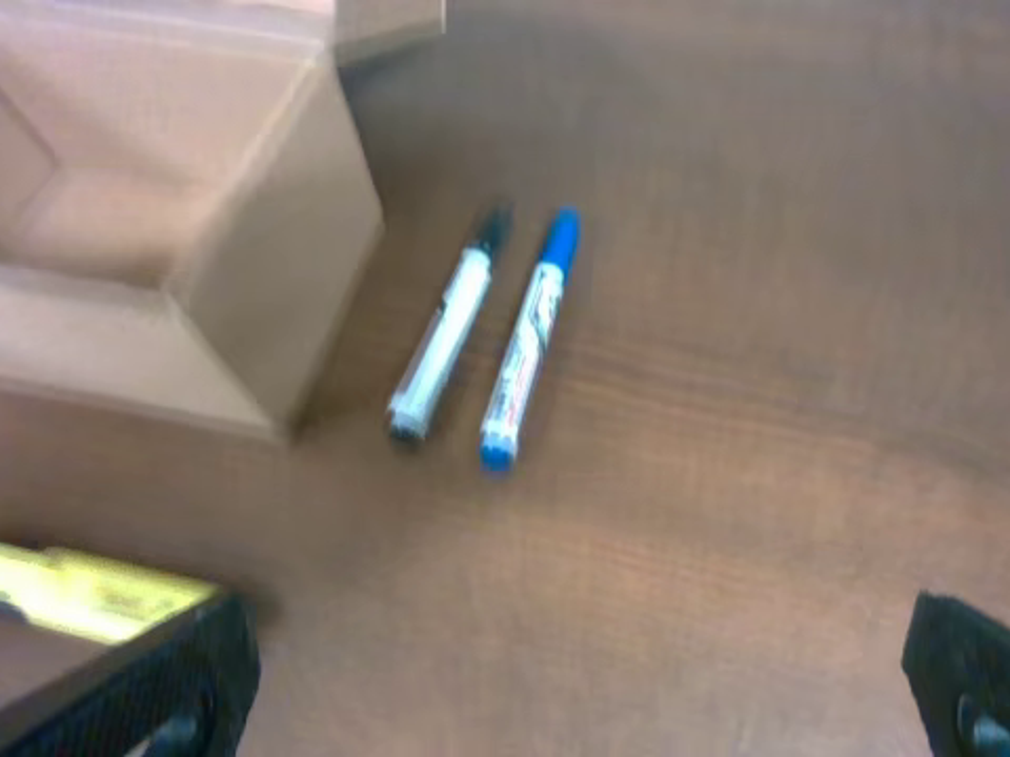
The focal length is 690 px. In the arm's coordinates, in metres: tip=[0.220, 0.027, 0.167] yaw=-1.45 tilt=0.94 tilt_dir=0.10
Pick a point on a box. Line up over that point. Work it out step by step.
Box: at (152, 217)
Spot straight below the gripper: (575, 710)
Gap right in the image ≈ -0.229 m
Gap up in the image ≈ 0.234 m
Image right, in the arm's axes = (cos(yaw), sin(yaw)) = (cos(-1.45), sin(-1.45)) = (0.121, -0.993)
Image up, in the arm's axes = (-sin(yaw), cos(yaw)) = (0.993, 0.121)
Move = gap right × image right + gap up × image up = -0.229 × (0.121, -0.993) + 0.234 × (0.993, 0.121) = (0.205, 0.256) m
New position = tip + move = (0.220, 0.027) + (0.205, 0.256) = (0.425, 0.283) m
Length of the move = √(0.205² + 0.256²) = 0.328 m
Already lined up (within 0.02 m)? 0.328 ≥ 0.02, so no
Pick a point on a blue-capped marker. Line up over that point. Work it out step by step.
Blue-capped marker: at (524, 354)
Spot straight below the gripper: (575, 710)
Gap right in the image ≈ -0.024 m
Gap up in the image ≈ 0.143 m
Image right, in the arm's axes = (cos(yaw), sin(yaw)) = (cos(-1.45), sin(-1.45)) = (0.121, -0.993)
Image up, in the arm's axes = (-sin(yaw), cos(yaw)) = (0.993, 0.121)
Move = gap right × image right + gap up × image up = -0.024 × (0.121, -0.993) + 0.143 × (0.993, 0.121) = (0.139, 0.041) m
New position = tip + move = (0.220, 0.027) + (0.139, 0.041) = (0.359, 0.068) m
Length of the move = √(0.139² + 0.041²) = 0.145 m
Already lined up (within 0.02 m)? 0.145 ≥ 0.02, so no
